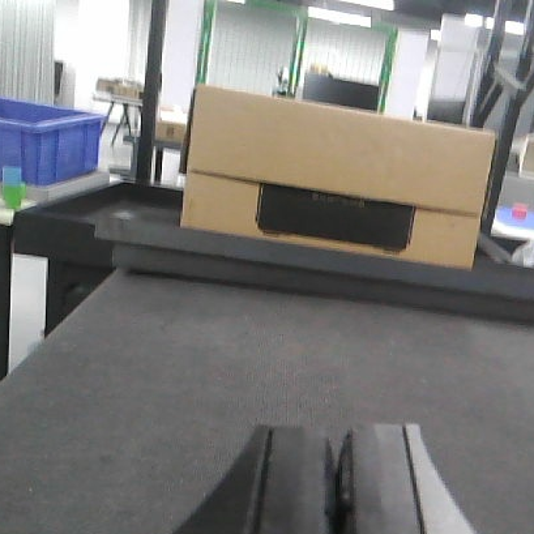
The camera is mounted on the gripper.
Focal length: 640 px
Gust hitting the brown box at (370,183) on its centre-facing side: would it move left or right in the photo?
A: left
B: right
B
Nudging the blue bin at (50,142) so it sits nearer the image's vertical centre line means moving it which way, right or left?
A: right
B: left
A
